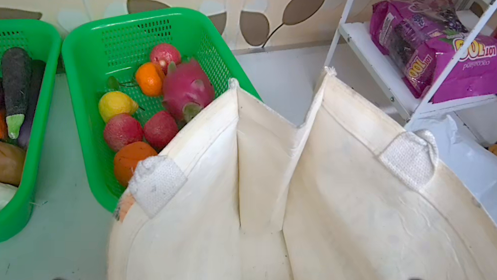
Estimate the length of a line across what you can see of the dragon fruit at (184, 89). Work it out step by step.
True size: about 8.3 cm
Edges: (163, 104), (206, 75)
Size in the image = sqrt((206 - 163)^2 + (104 - 75)^2) = 52 px
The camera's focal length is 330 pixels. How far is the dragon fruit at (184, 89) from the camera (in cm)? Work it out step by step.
Depth = focal length * true size / size in the image = 330 * 8.3 / 52 = 52.7 cm
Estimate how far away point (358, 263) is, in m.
0.351
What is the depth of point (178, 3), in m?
0.655
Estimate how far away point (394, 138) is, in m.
0.275
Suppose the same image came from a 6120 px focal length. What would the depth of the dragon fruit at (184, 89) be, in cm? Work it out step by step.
Depth = focal length * true size / size in the image = 6120 * 8.3 / 52 = 976.8 cm
